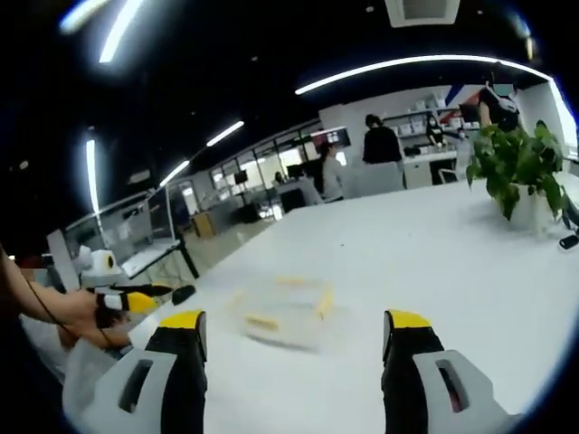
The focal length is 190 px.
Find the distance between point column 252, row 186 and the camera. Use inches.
234.5 in
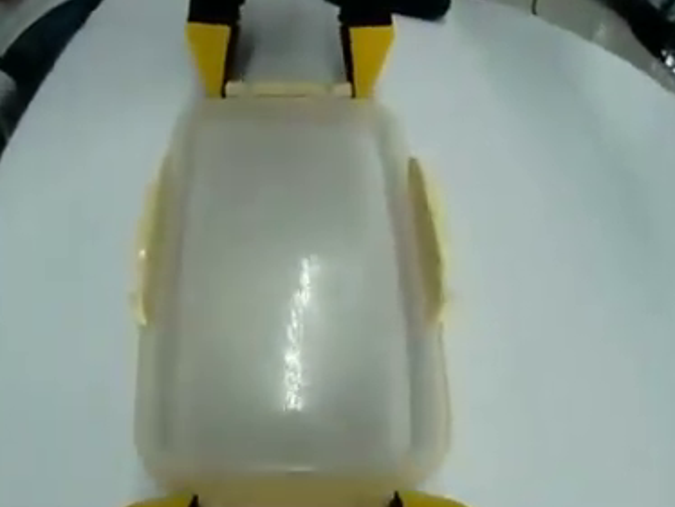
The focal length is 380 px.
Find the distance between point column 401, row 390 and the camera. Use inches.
4.9 in
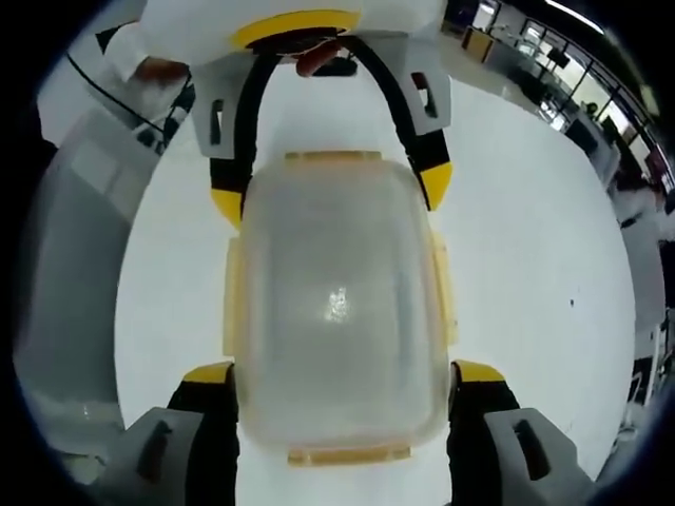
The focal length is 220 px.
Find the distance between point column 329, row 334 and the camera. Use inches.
4.2 in
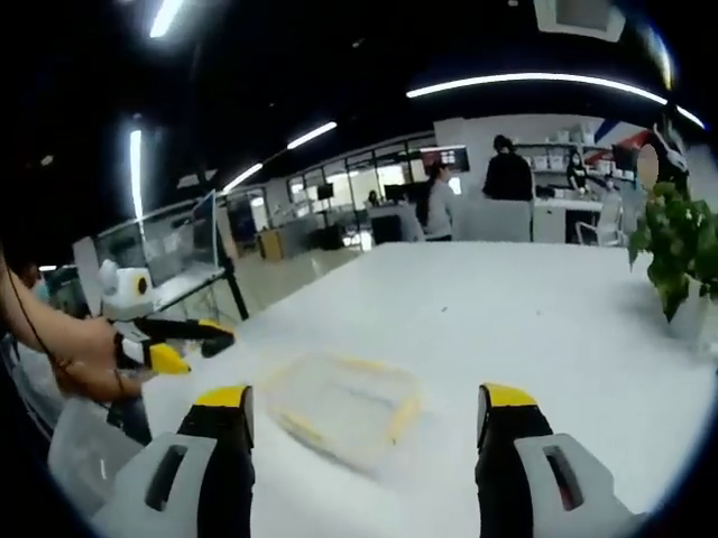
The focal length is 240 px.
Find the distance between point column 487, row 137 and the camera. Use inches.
165.2 in
